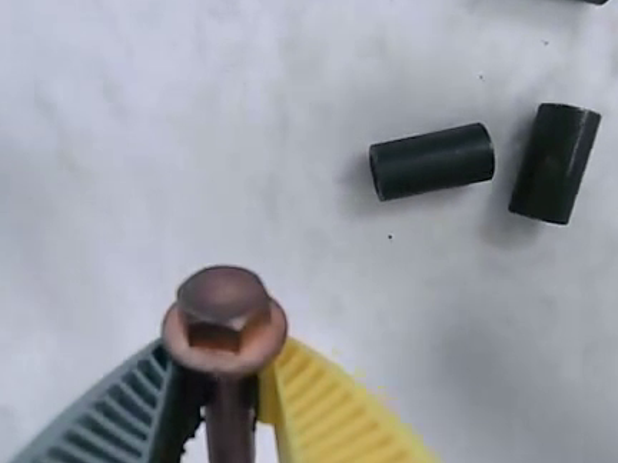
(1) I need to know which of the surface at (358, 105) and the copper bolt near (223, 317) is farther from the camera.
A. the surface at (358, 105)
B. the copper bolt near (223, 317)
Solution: A. the surface at (358, 105)
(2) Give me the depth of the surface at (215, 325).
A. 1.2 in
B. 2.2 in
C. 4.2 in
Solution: C. 4.2 in
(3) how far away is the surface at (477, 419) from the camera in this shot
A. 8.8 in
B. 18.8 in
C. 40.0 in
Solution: A. 8.8 in
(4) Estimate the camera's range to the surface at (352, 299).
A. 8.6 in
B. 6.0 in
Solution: A. 8.6 in
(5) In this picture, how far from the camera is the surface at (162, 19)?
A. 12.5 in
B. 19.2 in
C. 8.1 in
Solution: C. 8.1 in
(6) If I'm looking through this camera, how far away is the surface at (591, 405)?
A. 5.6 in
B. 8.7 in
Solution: B. 8.7 in
